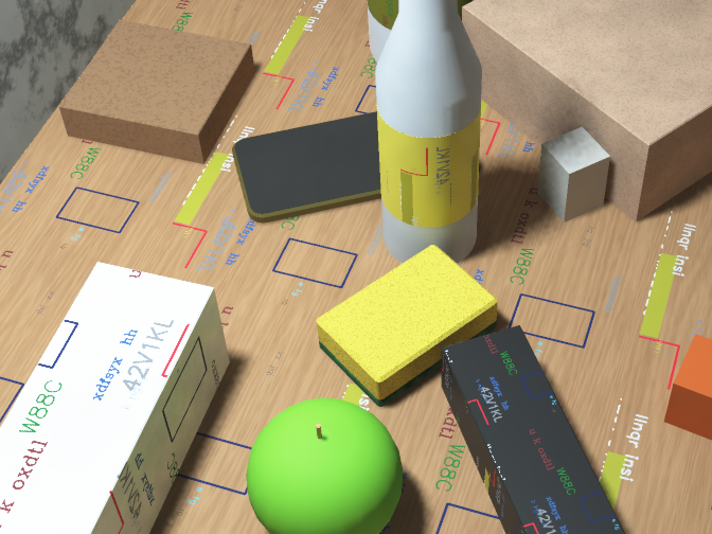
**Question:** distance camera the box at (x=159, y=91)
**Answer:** 88.1 centimetres

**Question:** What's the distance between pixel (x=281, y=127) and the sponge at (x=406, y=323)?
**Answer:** 21.6 centimetres

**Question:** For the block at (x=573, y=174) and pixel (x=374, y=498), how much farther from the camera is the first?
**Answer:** 15.5 centimetres

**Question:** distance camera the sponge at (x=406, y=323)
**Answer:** 74.3 centimetres

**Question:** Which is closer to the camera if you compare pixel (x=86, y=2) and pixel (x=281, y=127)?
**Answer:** pixel (x=281, y=127)

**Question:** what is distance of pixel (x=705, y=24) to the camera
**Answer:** 83.7 centimetres

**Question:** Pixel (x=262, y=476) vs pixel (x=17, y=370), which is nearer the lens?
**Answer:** pixel (x=262, y=476)

